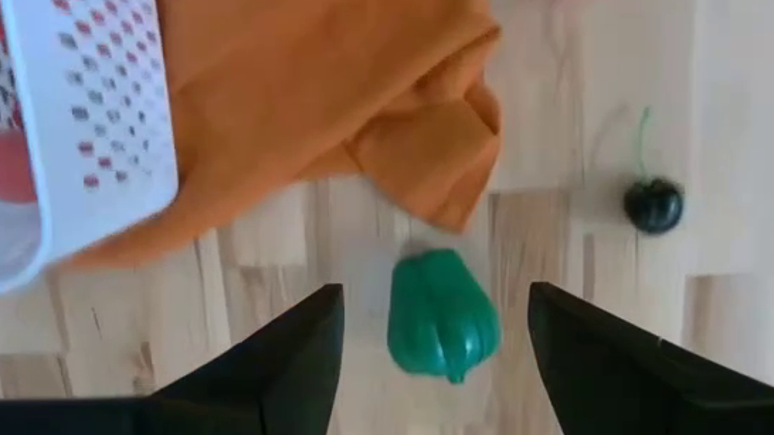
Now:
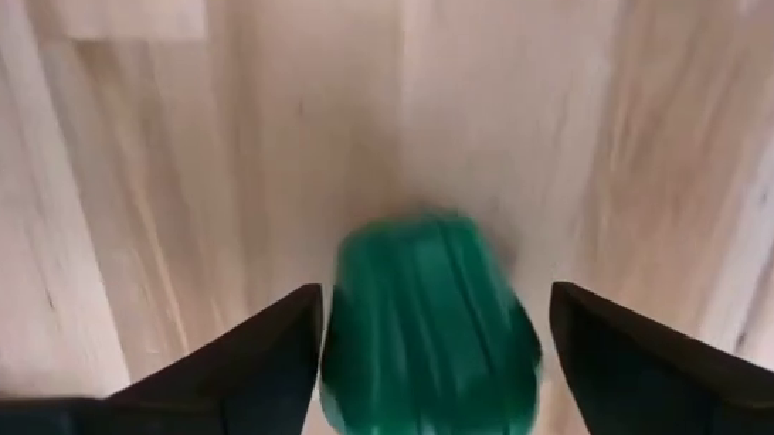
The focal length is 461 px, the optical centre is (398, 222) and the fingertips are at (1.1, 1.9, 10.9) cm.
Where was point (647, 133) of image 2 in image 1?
[512, 289]
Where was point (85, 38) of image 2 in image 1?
[247, 265]
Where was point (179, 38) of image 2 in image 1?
[292, 265]
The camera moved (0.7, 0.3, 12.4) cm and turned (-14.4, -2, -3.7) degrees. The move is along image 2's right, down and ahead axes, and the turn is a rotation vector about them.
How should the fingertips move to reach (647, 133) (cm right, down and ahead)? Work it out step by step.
Same point in image 1: (512, 289)
Lens distortion: small
Corrected for the turn = (512, 289) rotated by (14.4, 2, 3.7) degrees = (528, 180)
Disparity in x = 528 - 647 = -119 px
Pixels from centre = 528 - 398 = 130 px
Depth = (focal length * move right - pixels from centre * move ahead) / disparity = (461 * 0.7 - 130 * 12.4) / (-119) = (322.7 - 1612) / (-119) = -1289.3 / (-119) = 10.8 cm
Right of the camera = (x - centre x) * depth / focal length = (647 - 398) * 10.8 / 461 = 5.8 cm
Down from the camera = (y - centre y) * depth / focal length = (133 - 222) * 10.8 / 461 = -2.1 cm
From the fingertips = (right, down, depth) - fingertips = (5.8, -2.1, 10.8) - (1.1, 1.9, 10.9) = (4.7, -4.0, -0.1) cm
Would closing now pinch that exact spot? no
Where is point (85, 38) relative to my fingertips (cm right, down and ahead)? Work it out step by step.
Same point in image 1: (247, 265)
Lens distortion: small
Corrected for the turn = (247, 265) rotated by (14.4, 2, 3.7) degrees = (264, 139)
Disparity in x = 264 - 85 = 179 px
Pixels from centre = 264 - 398 = -134 px
Depth = (focal length * move right - pixels from centre * move ahead) / disparity = (461 * 0.7 - (-134) * 12.4) / 179 = (322.7 - (-1661.6)) / 179 = 1984.3 / 179 = 11.1 cm
Right of the camera = (x - centre x) * depth / focal length = (85 - 398) * 11.1 / 461 = -7.5 cm
Down from the camera = (y - centre y) * depth / focal length = (38 - 222) * 11.1 / 461 = -4.4 cm
From the fingertips = (right, down, depth) - fingertips = (-7.5, -4.4, 11.1) - (1.1, 1.9, 10.9) = (-8.6, -6.3, 0.2) cm
Would closing now pinch that exact spot? no
